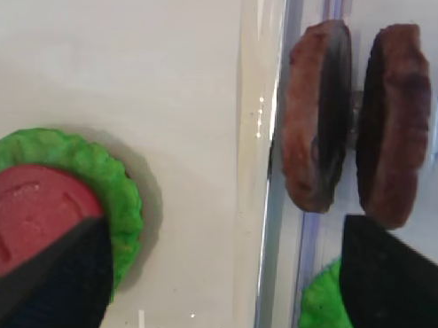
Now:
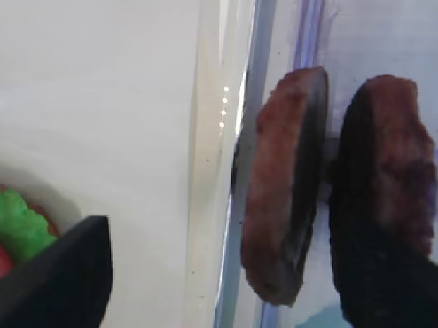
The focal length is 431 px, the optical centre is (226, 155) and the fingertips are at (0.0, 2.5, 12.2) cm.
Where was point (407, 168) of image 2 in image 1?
[406, 79]
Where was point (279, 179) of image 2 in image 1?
[307, 95]
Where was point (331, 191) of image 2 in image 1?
[357, 137]
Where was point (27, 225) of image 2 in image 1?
[108, 170]
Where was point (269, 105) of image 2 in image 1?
[299, 43]
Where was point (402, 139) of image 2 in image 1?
[403, 61]
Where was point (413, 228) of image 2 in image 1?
[412, 124]
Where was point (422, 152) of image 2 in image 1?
[418, 67]
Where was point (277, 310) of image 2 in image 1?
[315, 245]
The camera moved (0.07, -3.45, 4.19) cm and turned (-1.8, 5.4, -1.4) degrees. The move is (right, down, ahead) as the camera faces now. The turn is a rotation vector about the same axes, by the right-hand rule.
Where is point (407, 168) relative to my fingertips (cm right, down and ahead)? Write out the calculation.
Same point in image 1: (406, 79)
Lens distortion: small
Corrected for the turn = (406, 79) rotated by (1.8, -5.4, 1.4) degrees = (363, 72)
Disparity in y = 72 − 168 = -96 px
Pixels from centre = 72 − 155 = -83 px
Depth = (focal length × move down − pixels from centre × move ahead) ÷ disparity = (431 × (-3.45) − (-83) × 4.19) ÷ (-96) = (-1486.95 − (-347.77)) ÷ (-96) = -1139.18 ÷ (-96) = 11.9 cm
Right of the camera = (x − centre x) × depth ÷ focal length = (407 − 226) × 11.9 ÷ 431 = 5.0 cm
Down from the camera = (y − centre y) × depth ÷ focal length = (168 − 155) × 11.9 ÷ 431 = 0.4 cm
From the fingertips = (right, down, depth) − fingertips = (5.0, 0.4, 11.9) − (0.0, 2.5, 12.2) = (5.0, -2.1, -0.3) cm
Is that point where the fingertips would close? no
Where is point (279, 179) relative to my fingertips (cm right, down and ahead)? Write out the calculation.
Same point in image 1: (307, 95)
Lens distortion: small
Corrected for the turn = (307, 95) rotated by (1.8, -5.4, 1.4) degrees = (267, 84)
Disparity in y = 84 − 179 = -95 px
Pixels from centre = 84 − 155 = -71 px
Depth = (focal length × move down − pixels from centre × move ahead) ÷ disparity = (431 × (-3.45) − (-71) × 4.19) ÷ (-95) = (-1486.95 − (-297.49)) ÷ (-95) = -1189.46 ÷ (-95) = 12.5 cm
Right of the camera = (x − centre x) × depth ÷ focal length = (279 − 226) × 12.5 ÷ 431 = 1.5 cm
Down from the camera = (y − centre y) × depth ÷ focal length = (179 − 155) × 12.5 ÷ 431 = 0.7 cm
From the fingertips = (right, down, depth) − fingertips = (1.5, 0.7, 12.5) − (0.0, 2.5, 12.2) = (1.5, -1.8, 0.3) cm
Is that point where the fingertips would close? maybe
